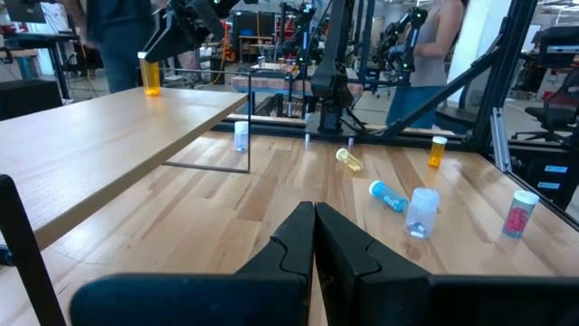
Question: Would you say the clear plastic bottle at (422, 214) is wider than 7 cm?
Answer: no

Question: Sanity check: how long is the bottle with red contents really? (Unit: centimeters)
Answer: 6.4 cm

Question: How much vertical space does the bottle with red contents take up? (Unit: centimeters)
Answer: 6.3 cm

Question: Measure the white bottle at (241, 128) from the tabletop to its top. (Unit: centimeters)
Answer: 5.0 cm

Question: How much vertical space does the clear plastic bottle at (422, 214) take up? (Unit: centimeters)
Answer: 6.4 cm

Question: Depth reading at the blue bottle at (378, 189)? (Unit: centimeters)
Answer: 47.8 cm

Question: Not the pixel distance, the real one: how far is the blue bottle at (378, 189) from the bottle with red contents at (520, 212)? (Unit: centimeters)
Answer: 18.9 cm

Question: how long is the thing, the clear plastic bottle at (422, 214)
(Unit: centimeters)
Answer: 6.8 cm

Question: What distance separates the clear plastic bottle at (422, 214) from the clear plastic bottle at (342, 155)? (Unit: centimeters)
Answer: 25.5 cm

